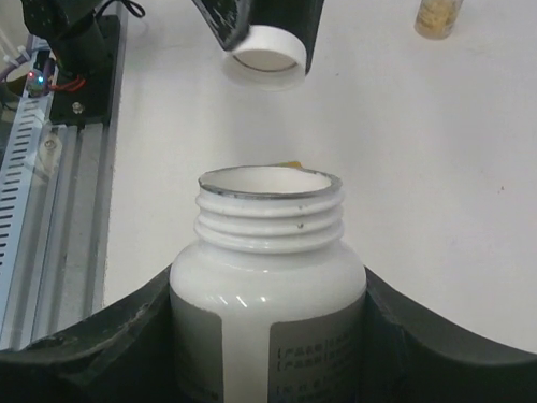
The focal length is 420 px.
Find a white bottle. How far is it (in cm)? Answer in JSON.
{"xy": [269, 286], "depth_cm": 9.0}
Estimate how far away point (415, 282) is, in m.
0.385
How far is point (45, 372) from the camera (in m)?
0.053
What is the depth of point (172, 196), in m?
0.438
